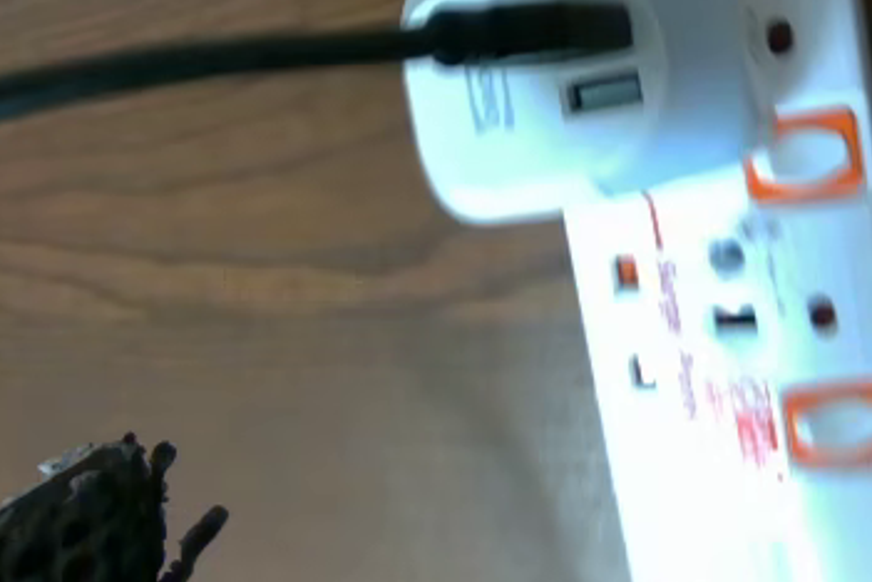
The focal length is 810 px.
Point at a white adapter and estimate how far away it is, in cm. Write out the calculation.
Position in the image: (547, 135)
Edges: (413, 111), (754, 18)
Size in the image = sqrt((754 - 413)^2 + (111 - 18)^2) = 353 px
Actual size: about 6.6 cm
Distance = focal length * actual size / size in the image = 810 * 6.6 / 353 = 15.1 cm
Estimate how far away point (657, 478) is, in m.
0.186
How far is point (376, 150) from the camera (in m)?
0.241
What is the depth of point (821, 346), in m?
0.164
